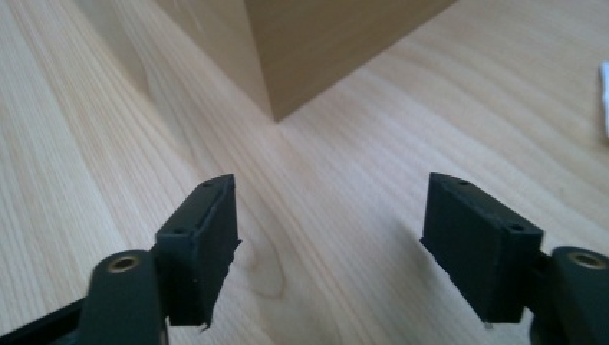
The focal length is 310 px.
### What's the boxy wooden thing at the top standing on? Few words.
A light wood-grain surface

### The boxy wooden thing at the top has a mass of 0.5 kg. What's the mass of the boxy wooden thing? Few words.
0.5 kg

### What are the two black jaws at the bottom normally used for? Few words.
Gripping objects

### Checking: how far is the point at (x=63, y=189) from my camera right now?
Depth: 0.135 m.

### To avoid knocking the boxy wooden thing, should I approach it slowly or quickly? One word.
Slowly

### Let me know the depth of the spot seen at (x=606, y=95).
It's roughly 0.134 m from the lens.

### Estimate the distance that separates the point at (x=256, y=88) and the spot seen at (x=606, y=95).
roughly 0.151 m

